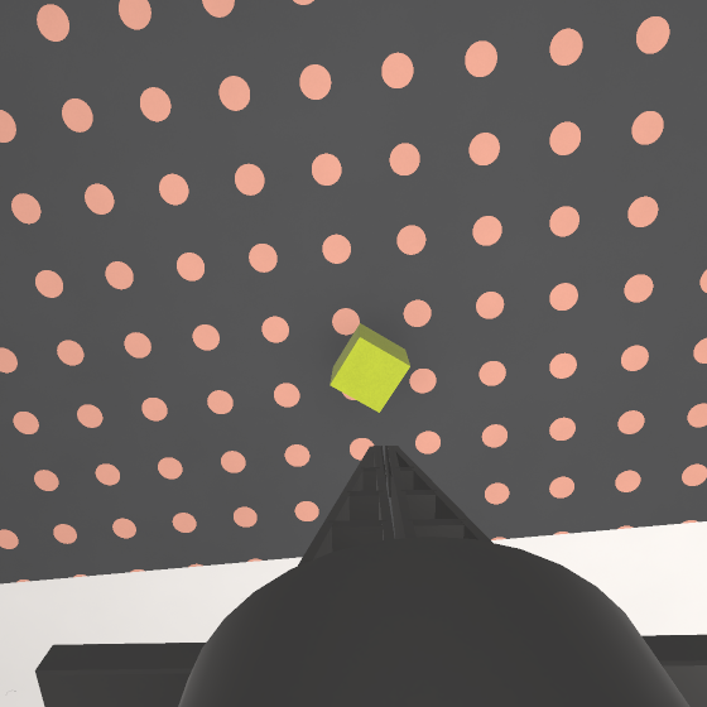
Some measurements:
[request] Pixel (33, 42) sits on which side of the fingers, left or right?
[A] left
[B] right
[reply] [A]
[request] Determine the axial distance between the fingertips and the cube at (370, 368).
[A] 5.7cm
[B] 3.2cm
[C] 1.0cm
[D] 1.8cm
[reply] [B]
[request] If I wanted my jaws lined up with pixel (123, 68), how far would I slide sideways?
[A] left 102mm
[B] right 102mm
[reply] [A]
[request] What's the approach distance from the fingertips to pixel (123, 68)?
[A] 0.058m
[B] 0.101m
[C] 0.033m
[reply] [A]
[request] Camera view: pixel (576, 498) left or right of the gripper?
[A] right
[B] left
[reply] [A]
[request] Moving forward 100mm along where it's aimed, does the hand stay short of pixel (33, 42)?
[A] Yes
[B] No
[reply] [B]
